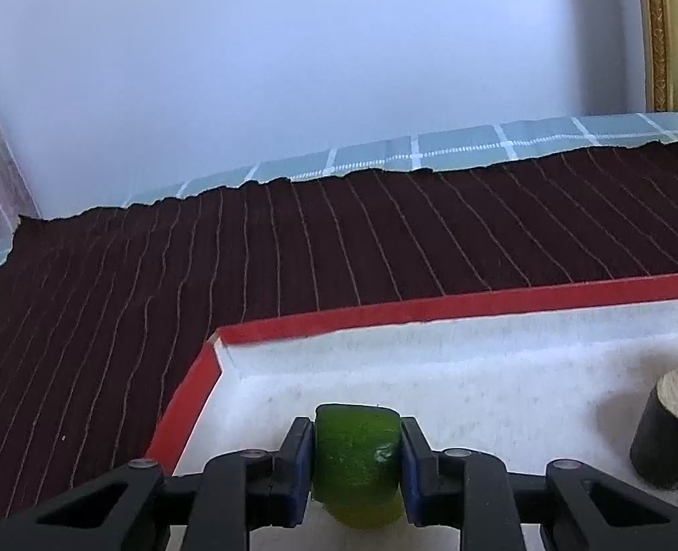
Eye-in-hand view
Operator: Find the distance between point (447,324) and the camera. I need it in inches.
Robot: 8.9 inches
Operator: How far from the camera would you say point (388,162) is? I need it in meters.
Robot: 0.479 meters
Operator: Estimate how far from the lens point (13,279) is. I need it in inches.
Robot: 18.5 inches
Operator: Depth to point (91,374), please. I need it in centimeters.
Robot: 29.7 centimeters
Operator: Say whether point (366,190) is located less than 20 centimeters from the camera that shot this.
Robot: no
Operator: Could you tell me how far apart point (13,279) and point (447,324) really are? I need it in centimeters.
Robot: 47.7 centimeters
